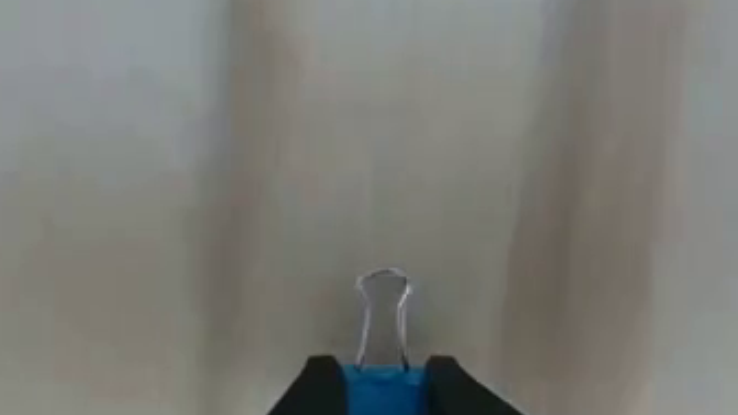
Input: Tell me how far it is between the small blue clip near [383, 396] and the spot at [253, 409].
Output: roughly 2.5 cm
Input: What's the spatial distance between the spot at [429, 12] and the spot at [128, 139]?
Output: roughly 4.9 cm
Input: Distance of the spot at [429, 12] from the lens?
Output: roughly 10.7 cm
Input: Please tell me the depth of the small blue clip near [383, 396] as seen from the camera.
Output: roughly 10.2 cm
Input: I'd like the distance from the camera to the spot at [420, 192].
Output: roughly 11.2 cm
